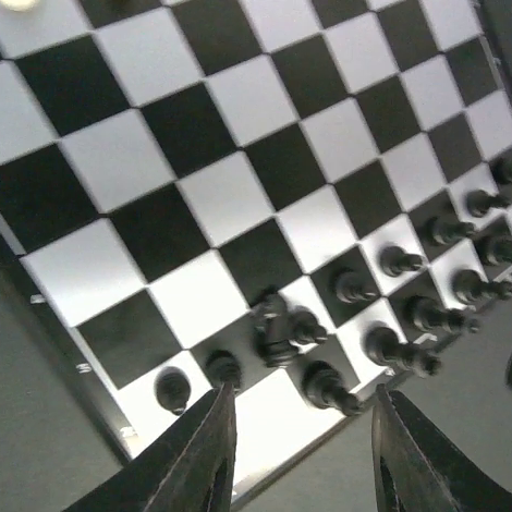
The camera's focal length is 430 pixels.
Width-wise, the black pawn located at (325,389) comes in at 18 millimetres.
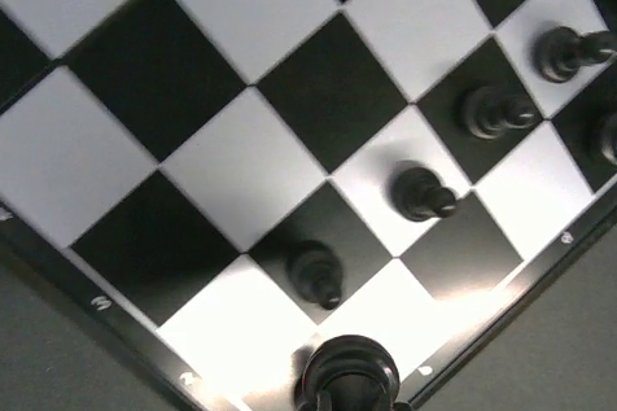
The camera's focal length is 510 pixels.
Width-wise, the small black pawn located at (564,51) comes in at 21 millimetres.
